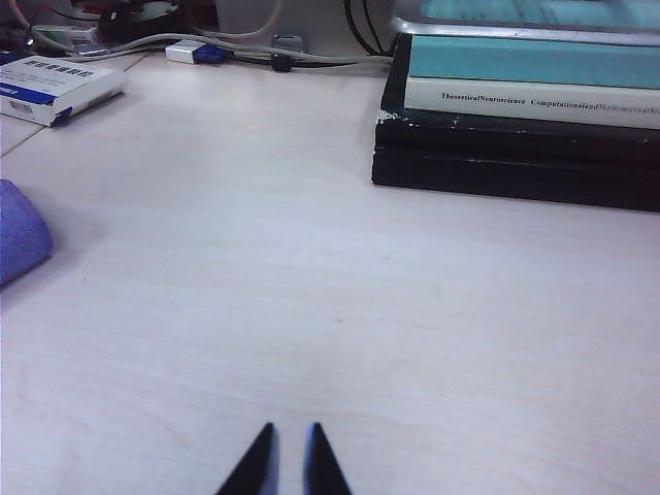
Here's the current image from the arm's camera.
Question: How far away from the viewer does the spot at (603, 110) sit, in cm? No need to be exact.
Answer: The camera is 33 cm from the spot at (603, 110).

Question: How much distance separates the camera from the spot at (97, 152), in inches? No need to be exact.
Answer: Close to 16 in.

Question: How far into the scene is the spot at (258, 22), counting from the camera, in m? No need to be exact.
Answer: Its depth is about 0.57 m.

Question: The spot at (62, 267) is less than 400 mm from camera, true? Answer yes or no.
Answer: Yes

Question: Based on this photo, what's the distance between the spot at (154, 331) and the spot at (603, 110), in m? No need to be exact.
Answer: My estimate is 0.33 m.

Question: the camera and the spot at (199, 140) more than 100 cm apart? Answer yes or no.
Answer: No

